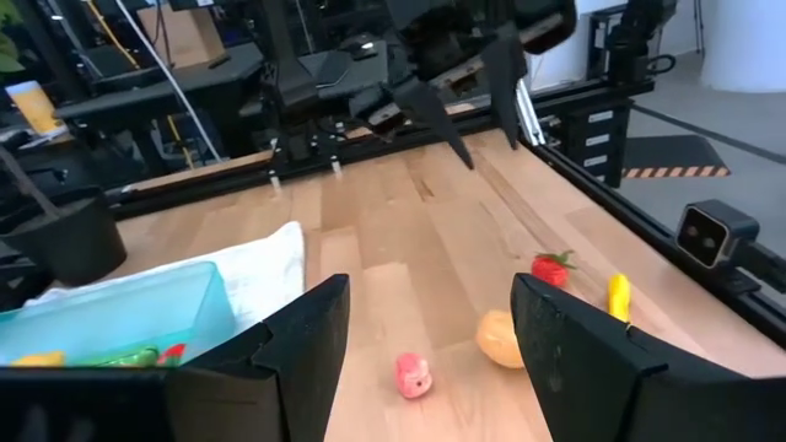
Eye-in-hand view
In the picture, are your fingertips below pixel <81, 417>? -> No.
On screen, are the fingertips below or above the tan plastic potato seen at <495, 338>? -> Above.
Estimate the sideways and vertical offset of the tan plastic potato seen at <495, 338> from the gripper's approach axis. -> 6.1 cm right; 12.0 cm down.
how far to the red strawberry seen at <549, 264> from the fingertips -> ~26.9 cm.
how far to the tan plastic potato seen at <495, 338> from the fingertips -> ~19.9 cm.
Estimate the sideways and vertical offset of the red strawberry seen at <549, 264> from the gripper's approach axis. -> 12.3 cm right; 9.5 cm down.
